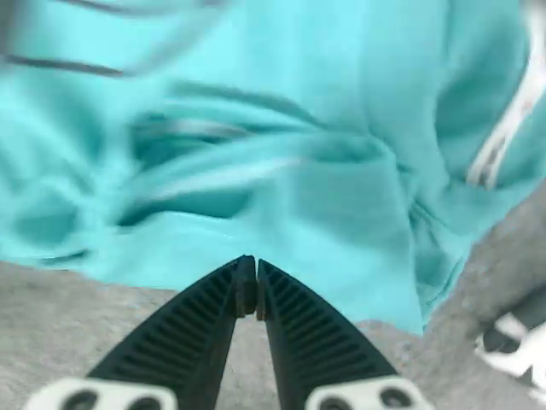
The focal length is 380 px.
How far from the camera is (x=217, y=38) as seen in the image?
126 millimetres

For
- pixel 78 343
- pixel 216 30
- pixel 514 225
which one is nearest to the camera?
pixel 216 30

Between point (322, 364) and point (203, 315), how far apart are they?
34mm

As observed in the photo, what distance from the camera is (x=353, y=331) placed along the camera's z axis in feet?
0.30

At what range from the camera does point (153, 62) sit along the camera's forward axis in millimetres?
131

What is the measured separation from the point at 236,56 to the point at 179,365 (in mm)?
95

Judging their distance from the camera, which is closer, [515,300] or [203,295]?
[203,295]

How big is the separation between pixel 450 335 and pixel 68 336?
19.9cm

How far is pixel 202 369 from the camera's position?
3.32 inches

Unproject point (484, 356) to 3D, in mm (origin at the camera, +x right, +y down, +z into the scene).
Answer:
(95, 71, 181)

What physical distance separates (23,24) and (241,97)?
0.247ft

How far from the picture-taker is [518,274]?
0.574 feet

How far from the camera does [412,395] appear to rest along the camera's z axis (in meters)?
0.07

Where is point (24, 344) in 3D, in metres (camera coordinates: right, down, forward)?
(-0.140, 0.076, 0.209)

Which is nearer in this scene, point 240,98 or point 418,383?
point 240,98

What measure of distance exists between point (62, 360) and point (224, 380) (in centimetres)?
9.1

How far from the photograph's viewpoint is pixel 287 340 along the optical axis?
3.60 inches

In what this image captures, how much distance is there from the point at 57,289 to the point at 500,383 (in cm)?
23.9

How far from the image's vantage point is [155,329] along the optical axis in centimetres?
9.2

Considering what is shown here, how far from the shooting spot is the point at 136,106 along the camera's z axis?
13.7 cm

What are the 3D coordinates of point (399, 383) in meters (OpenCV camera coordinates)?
(0.023, 0.035, 0.076)

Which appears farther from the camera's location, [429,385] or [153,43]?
[429,385]

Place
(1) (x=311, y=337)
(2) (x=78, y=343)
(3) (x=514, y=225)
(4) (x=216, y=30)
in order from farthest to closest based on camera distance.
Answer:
(2) (x=78, y=343) > (3) (x=514, y=225) > (4) (x=216, y=30) > (1) (x=311, y=337)
